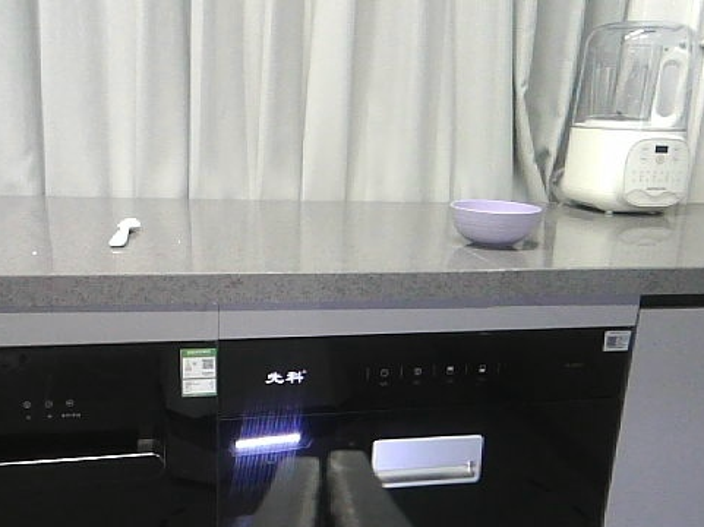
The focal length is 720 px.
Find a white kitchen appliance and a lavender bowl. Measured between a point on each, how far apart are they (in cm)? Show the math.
White kitchen appliance: at (625, 152), depth ≈ 140.1 cm
Lavender bowl: at (492, 223), depth ≈ 104.5 cm
Offset across the image ≈ 38.3 cm
Depth offset = 140.1 − 104.5 = 35.6 cm
Total distance = √(offset across the image² + depth offset²) = √(38.3² + 35.6²) = 52.3 cm
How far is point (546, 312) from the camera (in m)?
0.994
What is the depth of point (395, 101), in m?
1.507
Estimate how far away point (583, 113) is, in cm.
156.3
